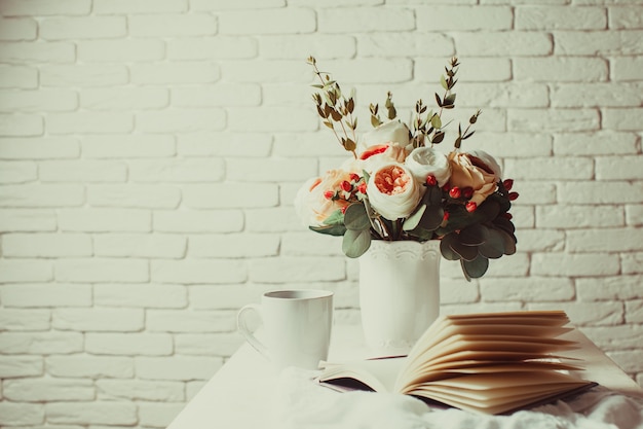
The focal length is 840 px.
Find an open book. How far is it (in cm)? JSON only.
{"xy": [477, 362], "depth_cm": 85.5}
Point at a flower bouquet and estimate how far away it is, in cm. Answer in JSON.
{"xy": [408, 182], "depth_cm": 100.8}
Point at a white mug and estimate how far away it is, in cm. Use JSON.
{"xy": [292, 327], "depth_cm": 101.7}
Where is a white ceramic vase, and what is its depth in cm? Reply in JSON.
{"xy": [399, 293], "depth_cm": 109.5}
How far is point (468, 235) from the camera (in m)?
1.068
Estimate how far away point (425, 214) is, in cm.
103.4
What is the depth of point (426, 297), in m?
1.101
